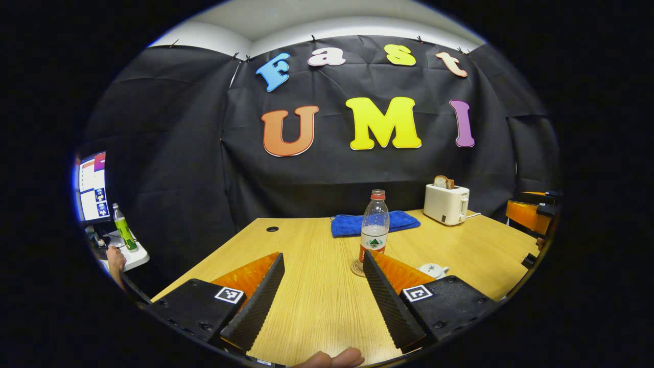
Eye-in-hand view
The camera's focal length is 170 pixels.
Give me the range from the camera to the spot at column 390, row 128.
0.619 m.
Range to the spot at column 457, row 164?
0.597 m.
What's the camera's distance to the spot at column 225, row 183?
0.710 m.
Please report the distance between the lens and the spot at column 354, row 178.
0.669 m.
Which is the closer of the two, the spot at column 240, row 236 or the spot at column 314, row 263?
The spot at column 314, row 263.
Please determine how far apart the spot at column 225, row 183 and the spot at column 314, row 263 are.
0.633 m.
